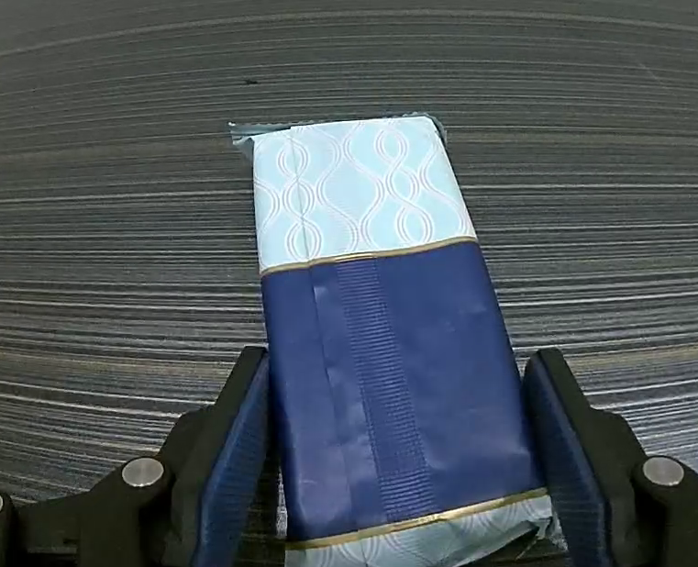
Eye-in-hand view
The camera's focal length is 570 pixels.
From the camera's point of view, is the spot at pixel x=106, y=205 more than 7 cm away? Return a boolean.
True
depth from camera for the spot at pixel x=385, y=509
Around 9.3 cm.
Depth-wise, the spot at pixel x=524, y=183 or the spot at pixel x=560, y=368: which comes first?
The spot at pixel x=560, y=368.
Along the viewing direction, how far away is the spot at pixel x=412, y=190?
Around 12.6 cm.
